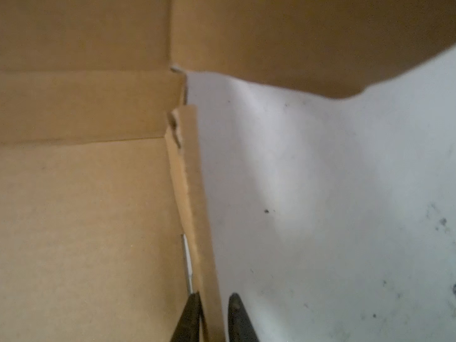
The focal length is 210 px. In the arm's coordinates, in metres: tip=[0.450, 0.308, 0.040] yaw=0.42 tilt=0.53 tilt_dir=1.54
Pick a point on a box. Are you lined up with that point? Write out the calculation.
Box: pixel (60, 199)
Where the gripper would land: (212, 303)
Offset right in the picture ≈ -0.069 m
Offset up in the picture ≈ 0.044 m
Picture right, in the arm's axes = (cos(yaw), sin(yaw)) = (cos(0.42), sin(0.42)) = (0.913, 0.408)
Picture up, in the arm's axes = (-sin(yaw), cos(yaw)) = (-0.408, 0.913)
Move = offset right × picture right + offset up × picture up = -0.069 × (0.913, 0.408) + 0.044 × (-0.408, 0.913) = (-0.081, 0.012) m
New position = tip + move = (0.450, 0.308) + (-0.081, 0.012) = (0.369, 0.320) m
Length of the move = √((-0.081)² + 0.012²) = 0.082 m
Lined up (within 0.02 m)? 0.082 ≥ 0.02, so no
